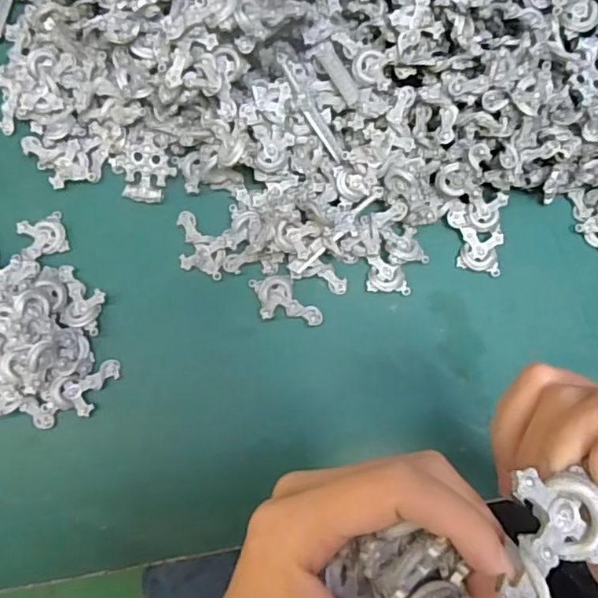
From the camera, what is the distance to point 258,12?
1.122ft

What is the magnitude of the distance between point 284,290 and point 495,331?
0.472 feet

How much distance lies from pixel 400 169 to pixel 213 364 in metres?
0.17

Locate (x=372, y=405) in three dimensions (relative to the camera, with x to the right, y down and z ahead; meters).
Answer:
(0.047, 0.069, 0.375)

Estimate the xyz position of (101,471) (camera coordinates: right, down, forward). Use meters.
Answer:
(-0.126, 0.110, 0.365)

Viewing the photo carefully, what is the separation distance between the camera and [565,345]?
39.5 cm

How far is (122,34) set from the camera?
0.35m

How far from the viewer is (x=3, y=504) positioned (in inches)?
13.87

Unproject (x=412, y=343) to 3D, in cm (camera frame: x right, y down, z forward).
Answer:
(7.5, 3.0, 38.8)

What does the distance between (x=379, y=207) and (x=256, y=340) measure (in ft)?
0.40

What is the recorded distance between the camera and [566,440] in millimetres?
172

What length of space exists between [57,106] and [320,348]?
0.24 metres

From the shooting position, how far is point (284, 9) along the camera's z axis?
0.34 metres

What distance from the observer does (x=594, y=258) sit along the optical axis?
1.315 feet

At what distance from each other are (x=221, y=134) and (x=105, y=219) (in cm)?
10.0

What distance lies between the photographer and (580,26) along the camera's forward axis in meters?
0.38

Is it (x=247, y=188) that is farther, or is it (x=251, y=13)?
(x=247, y=188)

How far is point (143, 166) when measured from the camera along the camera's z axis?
386 mm

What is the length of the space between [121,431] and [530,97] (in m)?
0.33
